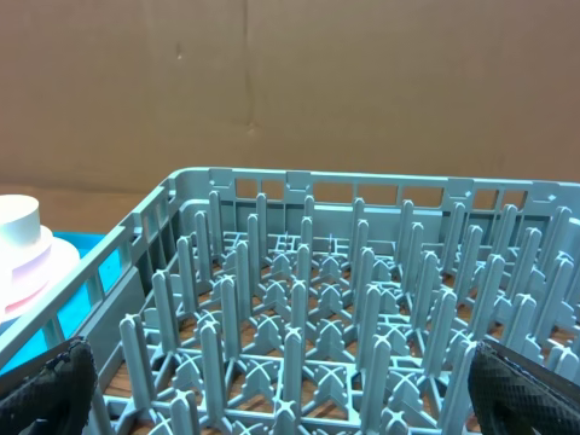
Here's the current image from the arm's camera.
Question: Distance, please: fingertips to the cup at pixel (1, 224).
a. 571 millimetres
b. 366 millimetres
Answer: b. 366 millimetres

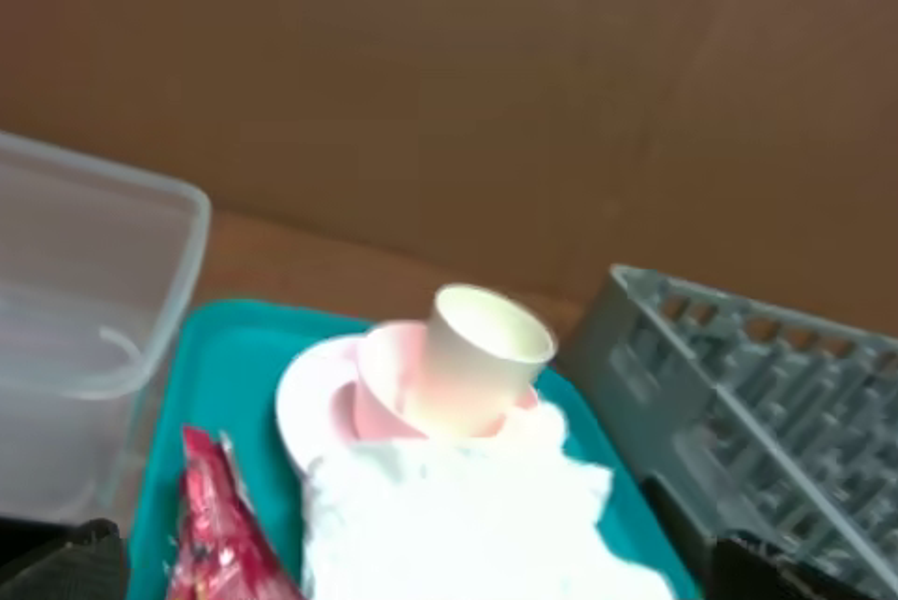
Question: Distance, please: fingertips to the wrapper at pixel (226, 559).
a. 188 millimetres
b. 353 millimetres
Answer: a. 188 millimetres

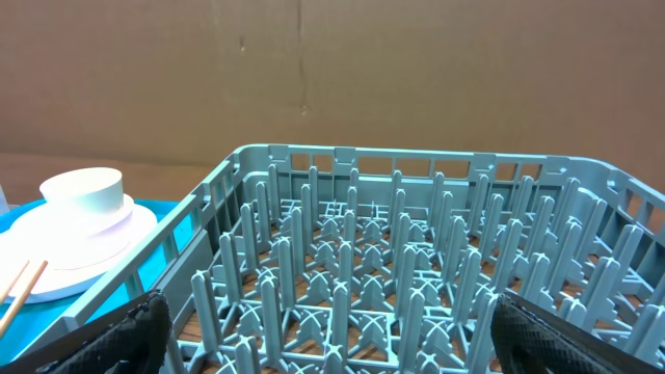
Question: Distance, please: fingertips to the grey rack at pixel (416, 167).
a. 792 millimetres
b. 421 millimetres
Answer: b. 421 millimetres

